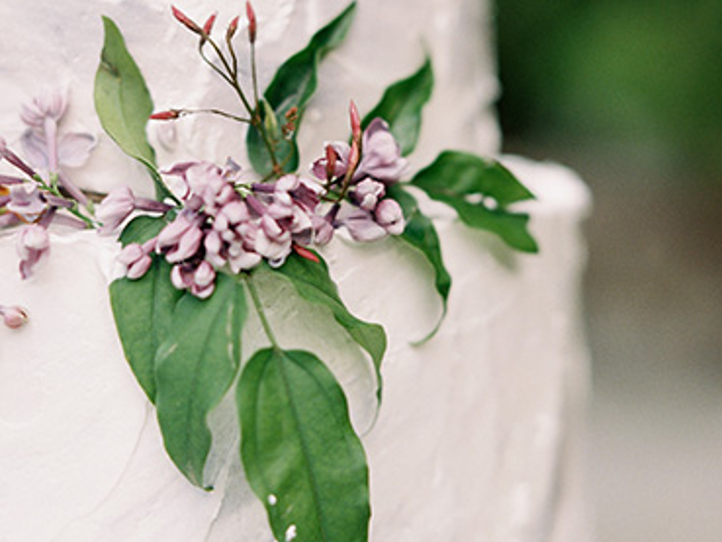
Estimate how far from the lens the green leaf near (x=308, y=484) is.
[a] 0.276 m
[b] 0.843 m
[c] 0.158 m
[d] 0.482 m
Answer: [d]
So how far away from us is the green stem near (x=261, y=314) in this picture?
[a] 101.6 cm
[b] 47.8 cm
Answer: [b]
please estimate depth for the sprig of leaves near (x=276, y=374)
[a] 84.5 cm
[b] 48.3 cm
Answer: [b]
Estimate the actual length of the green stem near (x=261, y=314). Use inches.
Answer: 0.7 in
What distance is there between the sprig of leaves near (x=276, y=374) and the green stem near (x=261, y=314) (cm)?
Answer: 1.4 cm
